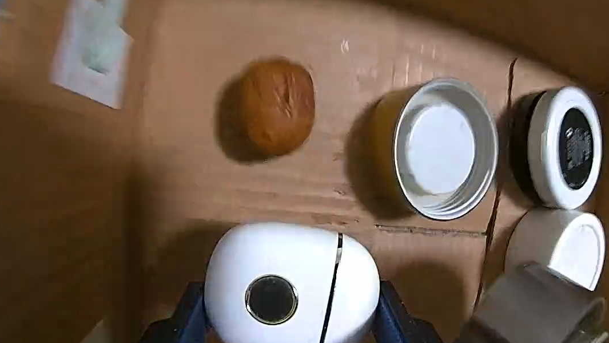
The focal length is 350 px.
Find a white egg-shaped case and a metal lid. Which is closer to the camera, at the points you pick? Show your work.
White egg-shaped case: at (291, 294), depth ≈ 8.6 cm
Metal lid: at (446, 149), depth ≈ 14.4 cm
Comparison: 8.6 < 14.4
Answer: white egg-shaped case
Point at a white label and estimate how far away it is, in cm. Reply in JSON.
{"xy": [94, 35], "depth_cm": 8.6}
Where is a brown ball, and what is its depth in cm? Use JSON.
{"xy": [278, 115], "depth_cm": 12.5}
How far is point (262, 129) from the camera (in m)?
0.125
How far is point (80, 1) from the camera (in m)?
0.073
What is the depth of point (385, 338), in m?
0.090
